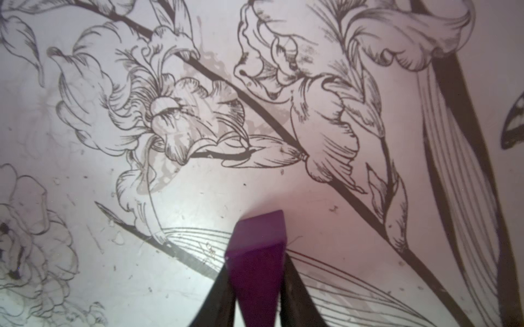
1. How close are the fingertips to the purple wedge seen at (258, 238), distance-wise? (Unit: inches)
1.1 inches
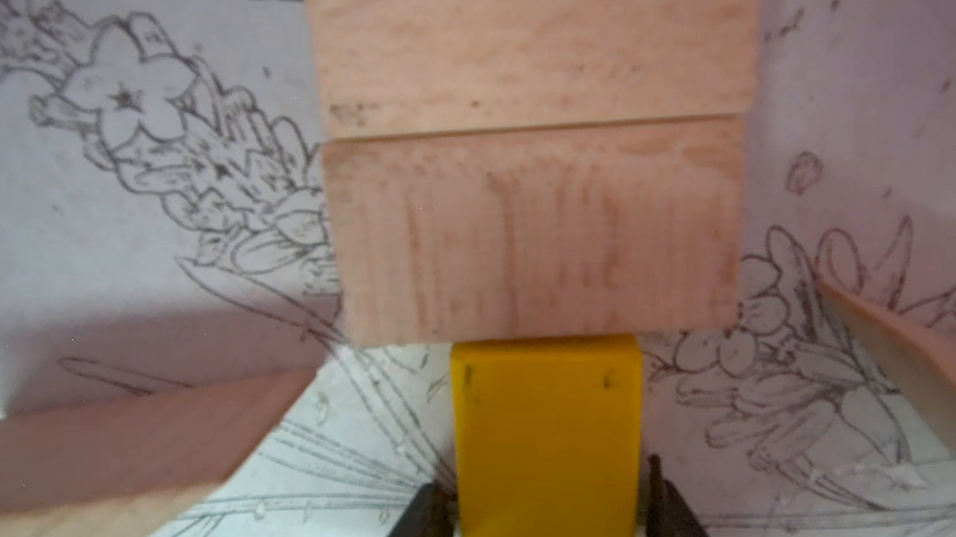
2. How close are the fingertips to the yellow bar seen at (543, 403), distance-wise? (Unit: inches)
1.3 inches
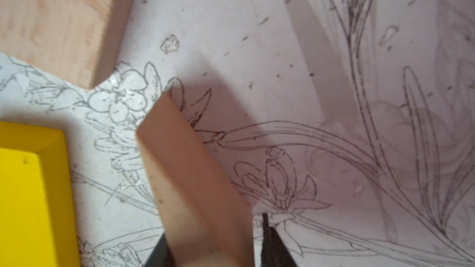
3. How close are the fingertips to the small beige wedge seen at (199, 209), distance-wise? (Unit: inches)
1.1 inches
